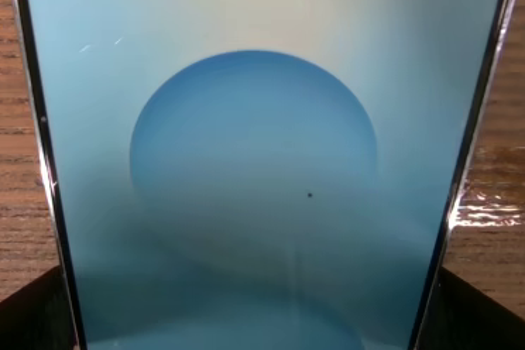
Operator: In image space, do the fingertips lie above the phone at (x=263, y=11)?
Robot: no
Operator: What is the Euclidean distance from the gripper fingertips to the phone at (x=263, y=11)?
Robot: roughly 58 mm
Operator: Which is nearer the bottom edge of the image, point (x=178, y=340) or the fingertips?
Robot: point (x=178, y=340)
